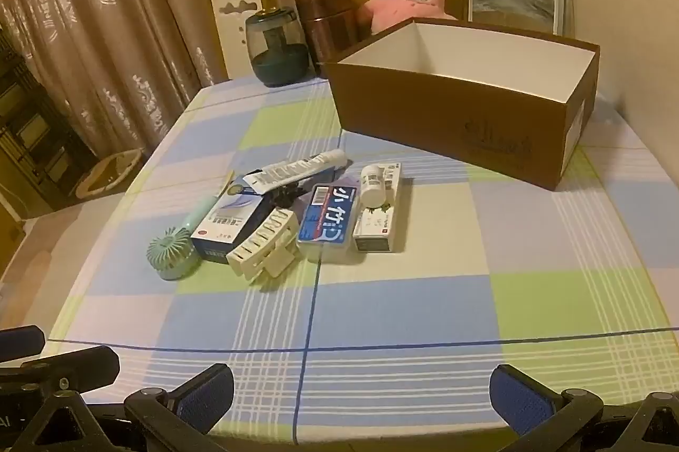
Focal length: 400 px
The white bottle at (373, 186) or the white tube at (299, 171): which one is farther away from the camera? The white tube
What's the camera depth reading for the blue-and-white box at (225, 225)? 42.7 cm
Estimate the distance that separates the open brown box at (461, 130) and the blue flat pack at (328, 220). 20.1 cm
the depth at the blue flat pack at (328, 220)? 40.3 cm
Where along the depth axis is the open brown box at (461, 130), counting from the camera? 44.8 cm
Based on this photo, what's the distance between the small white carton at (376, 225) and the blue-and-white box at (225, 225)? 17.1 cm
